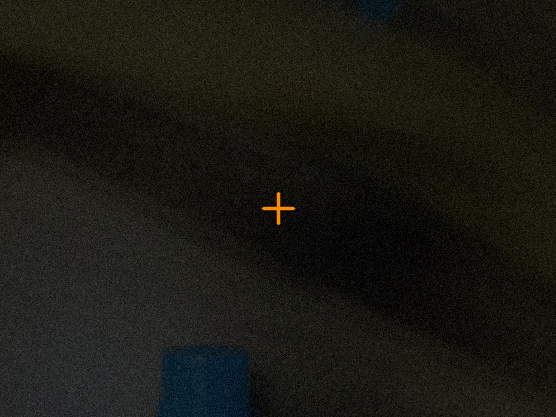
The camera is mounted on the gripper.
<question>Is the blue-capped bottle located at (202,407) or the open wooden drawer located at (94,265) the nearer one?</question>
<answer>That's the blue-capped bottle.</answer>
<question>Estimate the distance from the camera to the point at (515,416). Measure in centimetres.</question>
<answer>19.7 centimeters or so.</answer>
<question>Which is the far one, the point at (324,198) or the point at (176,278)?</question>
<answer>It would be the point at (324,198).</answer>
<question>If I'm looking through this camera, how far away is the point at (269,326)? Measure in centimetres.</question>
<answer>Around 20.2 centimeters.</answer>
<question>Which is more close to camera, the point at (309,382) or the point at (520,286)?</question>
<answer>That's the point at (309,382).</answer>
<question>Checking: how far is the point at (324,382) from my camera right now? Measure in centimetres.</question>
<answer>The point at (324,382) sits about 19.1 centimeters away.</answer>
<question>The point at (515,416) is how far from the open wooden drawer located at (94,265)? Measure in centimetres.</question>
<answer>My estimate is 26.7 centimeters.</answer>
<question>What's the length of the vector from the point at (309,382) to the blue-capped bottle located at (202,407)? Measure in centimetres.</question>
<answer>Around 7.9 centimeters.</answer>
